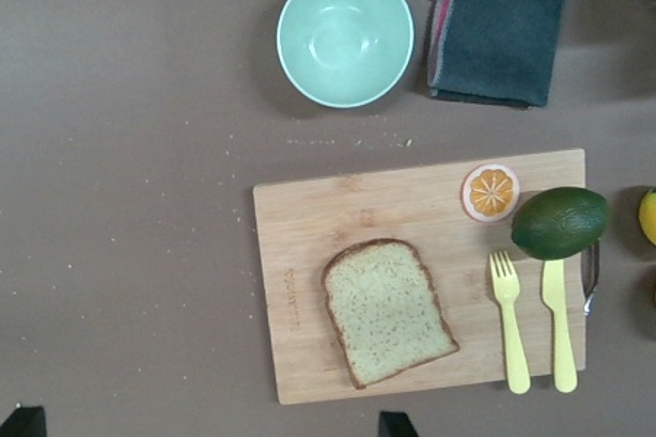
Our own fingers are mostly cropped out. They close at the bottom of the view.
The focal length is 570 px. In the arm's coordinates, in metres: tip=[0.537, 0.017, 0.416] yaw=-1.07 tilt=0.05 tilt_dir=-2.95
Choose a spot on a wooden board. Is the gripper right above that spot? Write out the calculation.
Wooden board: pixel (295, 306)
Spot straight below the gripper: (246, 209)
Offset right in the picture ≈ 0.049 m
Offset up in the picture ≈ -0.100 m
Picture right, in the arm's axes = (cos(yaw), sin(yaw)) = (cos(-1.07), sin(-1.07)) = (0.480, -0.877)
Picture up, in the arm's axes = (-sin(yaw), cos(yaw)) = (0.877, 0.480)
Move = offset right × picture right + offset up × picture up = 0.049 × (0.480, -0.877) + (-0.100) × (0.877, 0.480) = (-0.064, -0.091) m
Target = tip + move = (0.537, 0.017) + (-0.064, -0.091) = (0.473, -0.074) m
Distance to move = √((-0.064)² + (-0.091)²) = 0.111 m
Lined up (within 0.02 m)? 0.111 ≥ 0.02, so no
